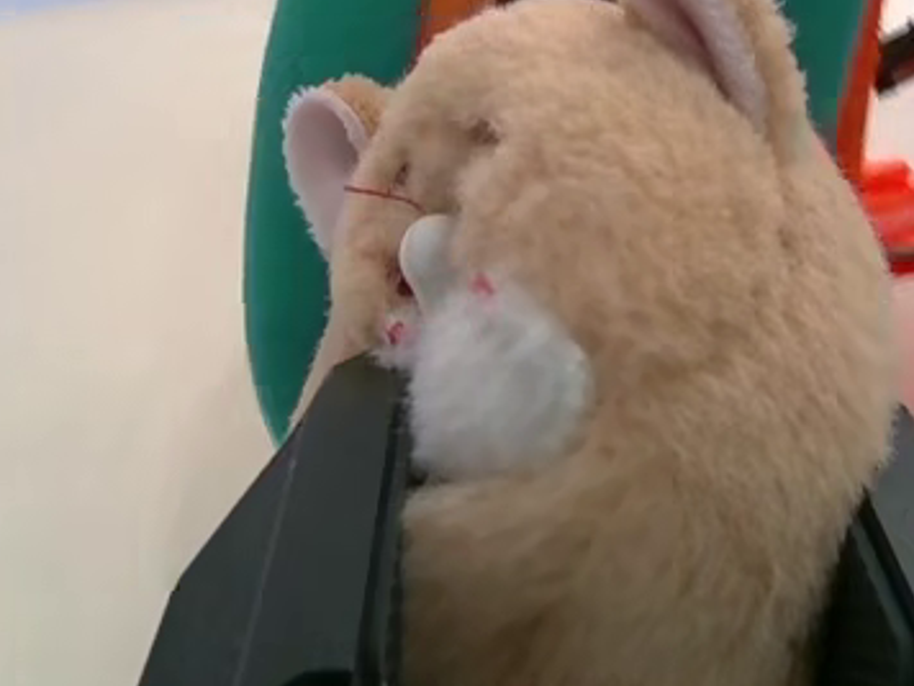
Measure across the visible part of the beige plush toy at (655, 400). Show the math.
Actual size ≈ 3.5 cm
Edge pixels: (419, 481), (891, 320)
Apparent size = √((891 − 419)² + (481 − 320)²) = 499 px
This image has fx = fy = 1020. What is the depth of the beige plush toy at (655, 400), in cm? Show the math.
Distance from the camera = focal length × actual size ÷ apparent size = 1020 × 3.5 ÷ 499 = 7.2 cm
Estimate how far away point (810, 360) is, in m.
0.067
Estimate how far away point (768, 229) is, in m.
0.070
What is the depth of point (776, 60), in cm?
7.5
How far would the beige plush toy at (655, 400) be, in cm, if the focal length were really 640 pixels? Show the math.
Distance from the camera = focal length × actual size ÷ apparent size = 640 × 3.5 ÷ 499 = 4.5 cm
